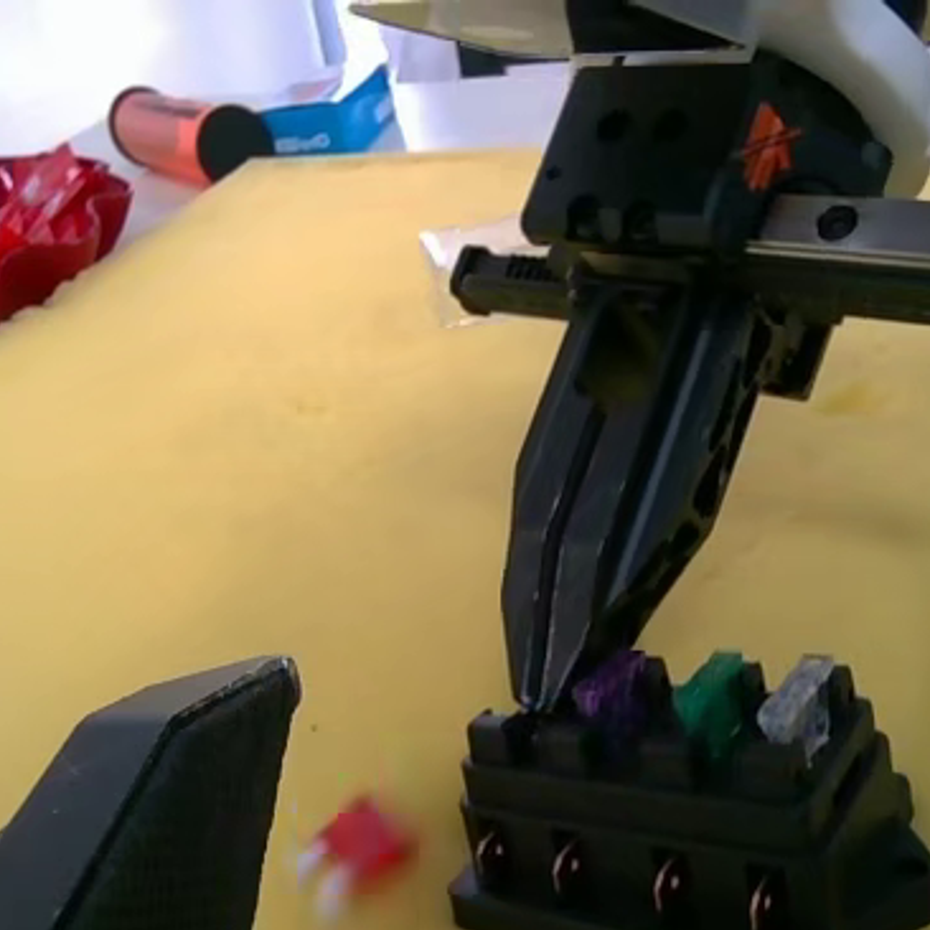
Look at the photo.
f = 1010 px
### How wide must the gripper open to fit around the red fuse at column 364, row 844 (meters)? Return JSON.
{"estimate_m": 0.018}

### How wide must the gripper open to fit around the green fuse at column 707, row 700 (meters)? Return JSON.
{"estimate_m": 0.010}

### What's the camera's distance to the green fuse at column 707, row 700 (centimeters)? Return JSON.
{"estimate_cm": 15.6}

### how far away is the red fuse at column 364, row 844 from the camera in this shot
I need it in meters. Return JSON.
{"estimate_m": 0.183}

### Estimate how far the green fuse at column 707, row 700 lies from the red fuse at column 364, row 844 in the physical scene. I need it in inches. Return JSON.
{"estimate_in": 2.8}

